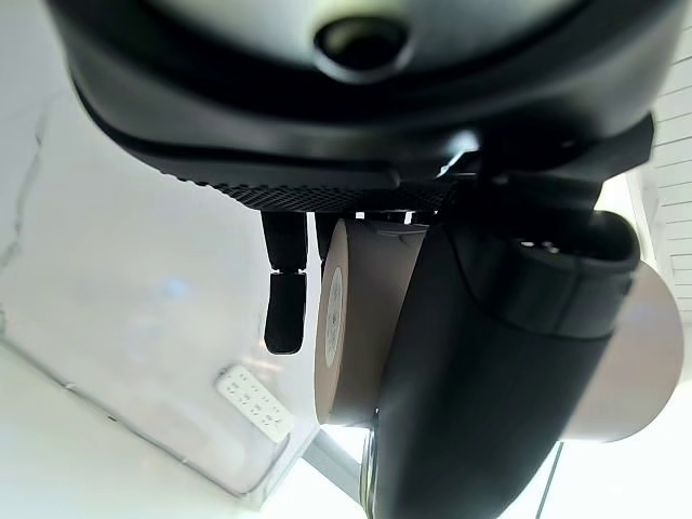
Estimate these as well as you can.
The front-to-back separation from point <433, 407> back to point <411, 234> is 25 mm.
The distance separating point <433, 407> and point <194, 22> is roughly 77 mm.
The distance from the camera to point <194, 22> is 44 mm.
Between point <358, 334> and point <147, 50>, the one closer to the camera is point <147, 50>.
